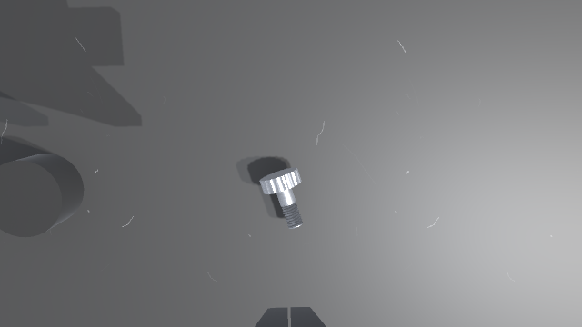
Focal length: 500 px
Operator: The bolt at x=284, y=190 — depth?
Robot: About 0.236 m
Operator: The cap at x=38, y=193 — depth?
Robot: About 0.227 m
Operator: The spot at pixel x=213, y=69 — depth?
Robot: About 0.245 m
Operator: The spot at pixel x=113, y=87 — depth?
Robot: About 0.246 m
